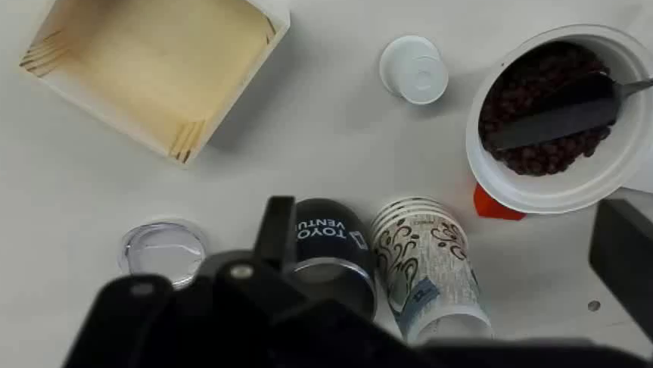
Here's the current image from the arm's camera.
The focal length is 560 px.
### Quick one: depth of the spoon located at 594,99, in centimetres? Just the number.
44.2

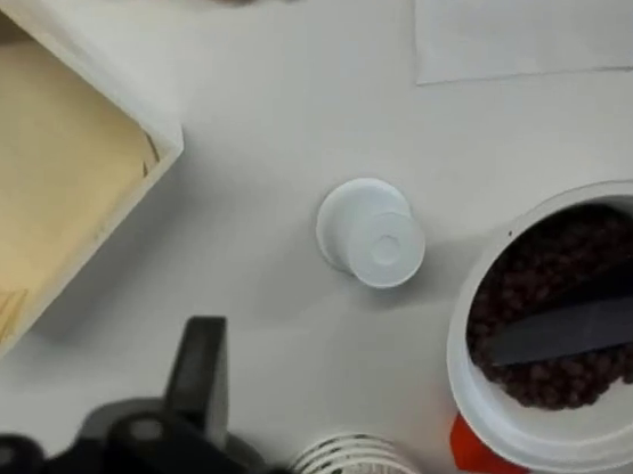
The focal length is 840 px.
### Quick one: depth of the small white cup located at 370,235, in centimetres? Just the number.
38.9

